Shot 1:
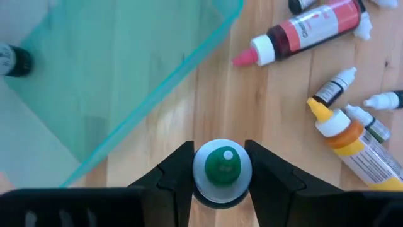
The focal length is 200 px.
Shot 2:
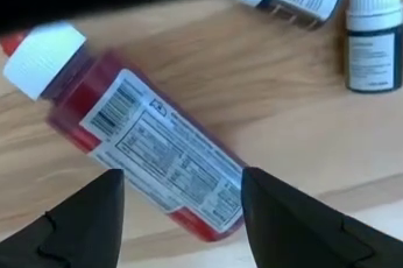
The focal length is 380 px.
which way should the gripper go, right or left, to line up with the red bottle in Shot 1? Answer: right
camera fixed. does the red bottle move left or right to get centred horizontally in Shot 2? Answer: right
